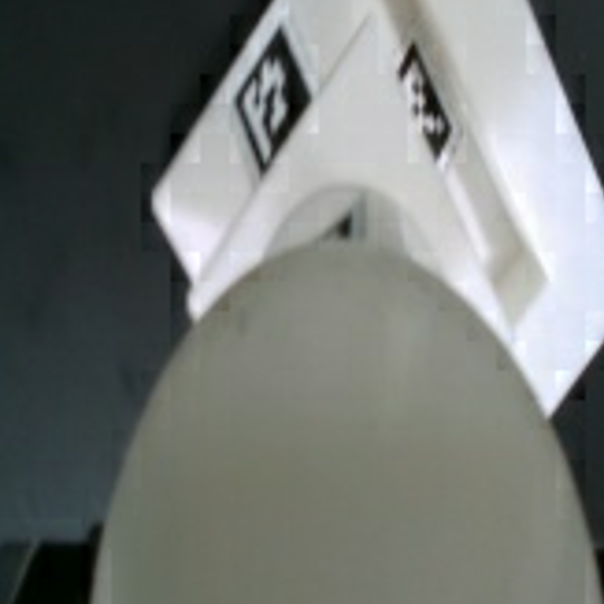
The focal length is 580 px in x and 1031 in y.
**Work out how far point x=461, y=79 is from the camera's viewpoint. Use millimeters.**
162 millimeters

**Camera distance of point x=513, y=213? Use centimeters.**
17.5 centimeters

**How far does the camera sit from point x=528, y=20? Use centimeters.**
15.9 centimeters

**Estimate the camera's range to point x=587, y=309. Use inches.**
6.9 inches

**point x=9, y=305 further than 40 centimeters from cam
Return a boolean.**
false

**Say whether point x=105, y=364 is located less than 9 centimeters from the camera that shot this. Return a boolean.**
false

